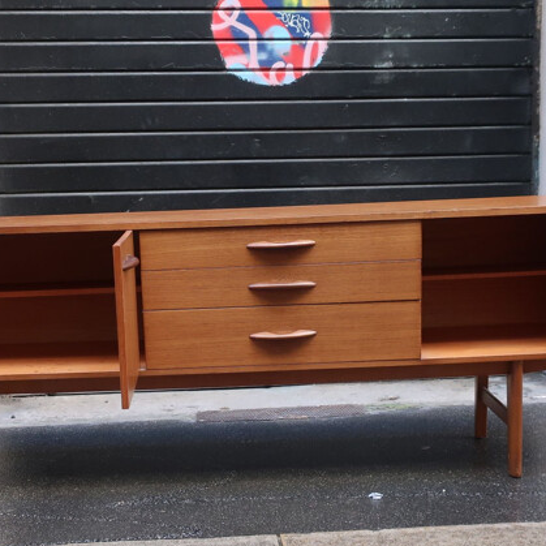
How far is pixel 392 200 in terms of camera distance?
587 cm

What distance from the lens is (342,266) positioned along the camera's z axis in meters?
3.67

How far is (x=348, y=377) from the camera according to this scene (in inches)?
150

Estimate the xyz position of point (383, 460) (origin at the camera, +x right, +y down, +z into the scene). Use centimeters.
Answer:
(52, 89, 423)

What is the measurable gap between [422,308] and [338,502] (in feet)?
3.87

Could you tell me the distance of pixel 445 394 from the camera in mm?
5489

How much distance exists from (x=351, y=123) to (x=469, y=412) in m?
1.96

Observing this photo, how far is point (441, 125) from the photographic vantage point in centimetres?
585

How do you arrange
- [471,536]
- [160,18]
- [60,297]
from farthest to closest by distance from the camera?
[160,18] > [60,297] > [471,536]

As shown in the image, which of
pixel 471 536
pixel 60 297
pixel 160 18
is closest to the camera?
pixel 471 536

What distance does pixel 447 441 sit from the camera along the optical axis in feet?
14.8

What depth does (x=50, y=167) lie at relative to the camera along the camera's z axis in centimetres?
553

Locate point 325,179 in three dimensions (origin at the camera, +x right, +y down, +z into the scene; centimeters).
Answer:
(33, -59, 577)

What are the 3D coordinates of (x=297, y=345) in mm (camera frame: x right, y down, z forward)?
(101, 301, 3691)

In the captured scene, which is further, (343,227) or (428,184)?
(428,184)

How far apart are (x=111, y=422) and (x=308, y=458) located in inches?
51.9

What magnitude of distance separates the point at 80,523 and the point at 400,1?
12.5ft

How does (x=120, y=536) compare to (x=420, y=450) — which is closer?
(x=120, y=536)

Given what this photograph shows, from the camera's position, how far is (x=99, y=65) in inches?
217

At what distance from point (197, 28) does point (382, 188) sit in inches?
60.3

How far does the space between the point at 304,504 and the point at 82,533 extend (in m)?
0.91

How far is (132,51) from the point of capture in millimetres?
5538

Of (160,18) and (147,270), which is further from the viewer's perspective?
(160,18)
